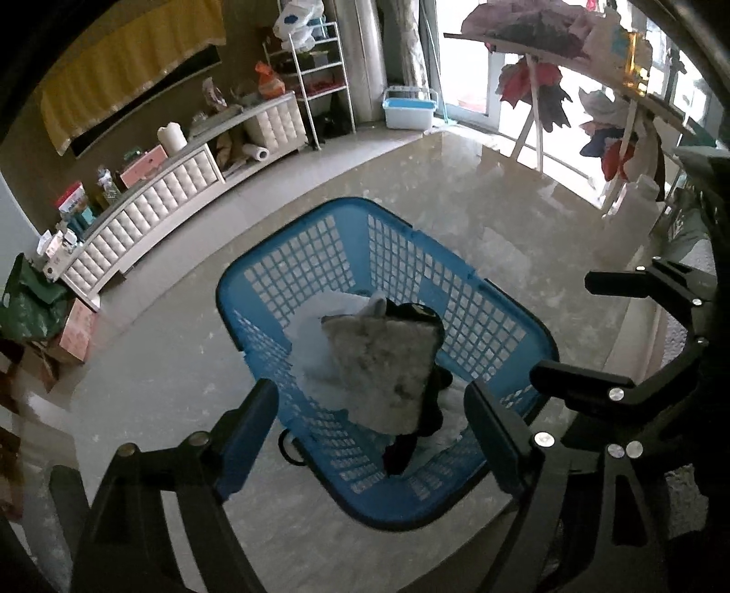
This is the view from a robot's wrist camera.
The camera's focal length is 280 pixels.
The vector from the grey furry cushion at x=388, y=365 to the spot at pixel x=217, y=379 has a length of 25.3 centimeters.
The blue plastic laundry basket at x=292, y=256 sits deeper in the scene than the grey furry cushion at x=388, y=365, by 7.7 centimeters.
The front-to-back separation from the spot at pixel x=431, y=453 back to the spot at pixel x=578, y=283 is 10.2 centimeters.
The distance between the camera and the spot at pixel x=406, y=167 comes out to 53.7 centimeters.
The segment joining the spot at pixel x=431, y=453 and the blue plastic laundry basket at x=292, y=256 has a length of 24.3 centimeters.
